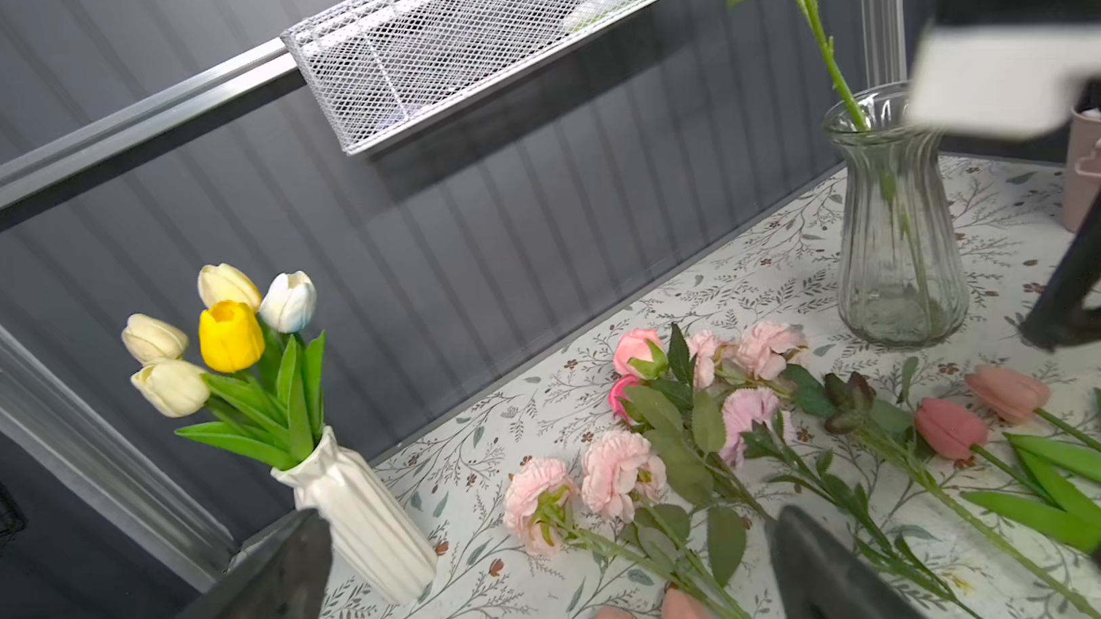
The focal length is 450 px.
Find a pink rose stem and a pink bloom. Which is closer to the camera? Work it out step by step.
Pink rose stem: pixel (881, 445), depth ≈ 35.3 cm
Pink bloom: pixel (620, 464), depth ≈ 40.0 cm
Comparison: 35.3 < 40.0
Closer to the camera: pink rose stem
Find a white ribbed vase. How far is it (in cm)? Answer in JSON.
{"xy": [381, 543], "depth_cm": 40.4}
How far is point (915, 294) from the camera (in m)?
0.408
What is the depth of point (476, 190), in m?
0.595
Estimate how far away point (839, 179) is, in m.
0.712
